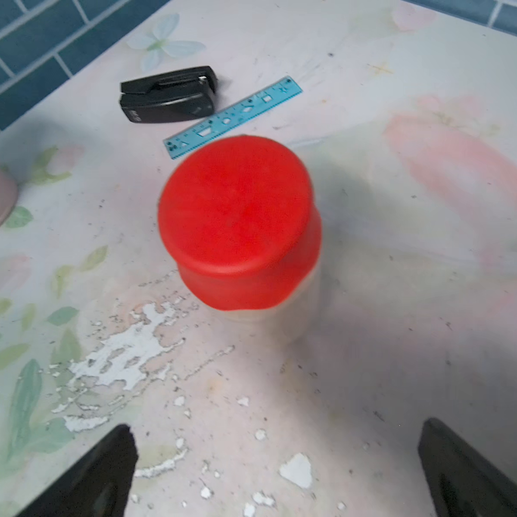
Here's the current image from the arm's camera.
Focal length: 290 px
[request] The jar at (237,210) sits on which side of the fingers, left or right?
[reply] left
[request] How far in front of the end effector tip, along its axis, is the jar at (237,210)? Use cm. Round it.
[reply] 5 centimeters
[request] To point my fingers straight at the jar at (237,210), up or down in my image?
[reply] up
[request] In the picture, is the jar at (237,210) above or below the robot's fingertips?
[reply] above
